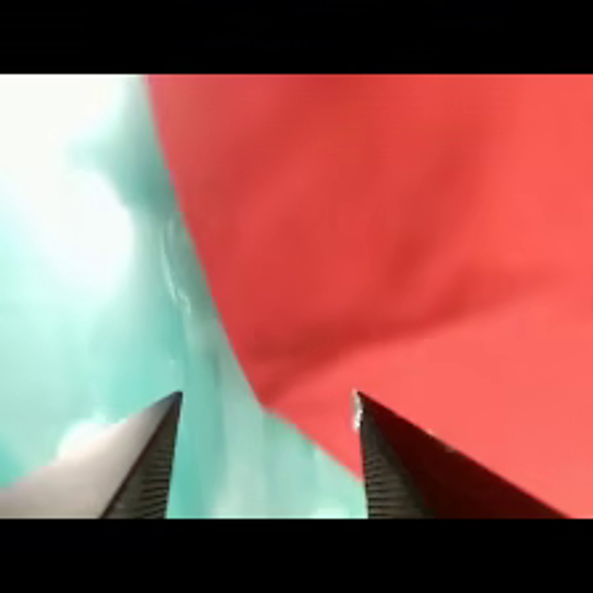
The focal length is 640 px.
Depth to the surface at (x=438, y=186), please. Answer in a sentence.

The z-distance from the camera to the surface at (x=438, y=186) is 21.3cm.

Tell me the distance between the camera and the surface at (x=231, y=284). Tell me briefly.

Measured from the camera, the surface at (x=231, y=284) is 22.2cm away.

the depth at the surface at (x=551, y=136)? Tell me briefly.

The camera depth at the surface at (x=551, y=136) is 21.2cm.

